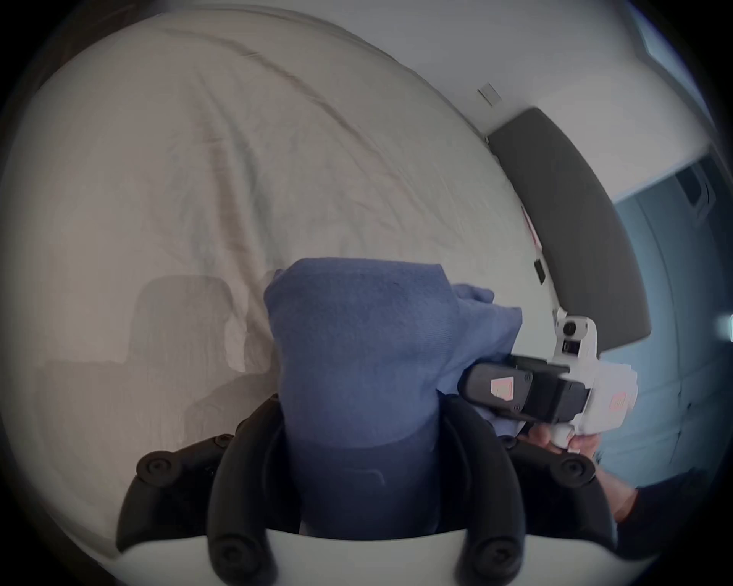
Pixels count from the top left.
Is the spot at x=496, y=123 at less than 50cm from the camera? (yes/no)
no

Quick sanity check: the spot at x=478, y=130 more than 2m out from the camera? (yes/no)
no

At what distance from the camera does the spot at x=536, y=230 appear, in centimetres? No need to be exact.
89cm

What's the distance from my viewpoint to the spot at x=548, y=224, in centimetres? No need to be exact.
83cm

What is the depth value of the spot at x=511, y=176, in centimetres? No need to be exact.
99cm

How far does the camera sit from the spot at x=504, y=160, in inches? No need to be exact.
40in

